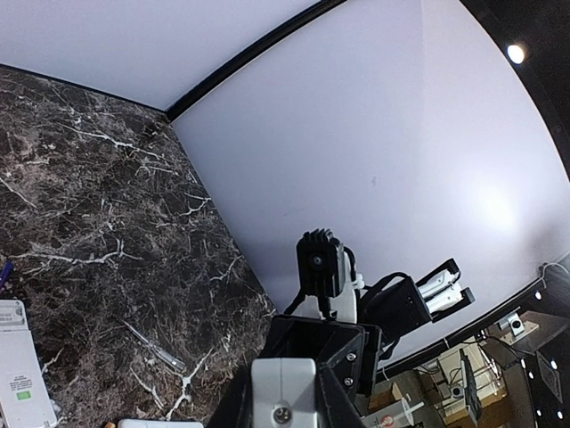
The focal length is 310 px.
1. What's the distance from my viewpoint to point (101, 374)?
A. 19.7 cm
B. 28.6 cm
B
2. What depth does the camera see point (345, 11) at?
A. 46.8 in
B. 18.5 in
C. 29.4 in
C
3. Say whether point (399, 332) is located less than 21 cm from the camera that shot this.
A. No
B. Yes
A
